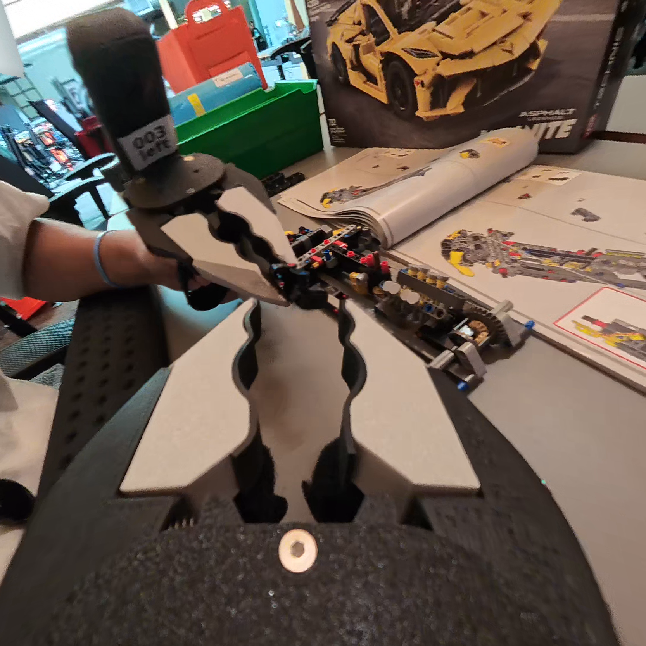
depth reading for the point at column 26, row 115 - 445cm
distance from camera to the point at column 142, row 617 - 4cm
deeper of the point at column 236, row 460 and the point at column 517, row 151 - The point at column 517, row 151
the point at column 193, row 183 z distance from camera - 22cm
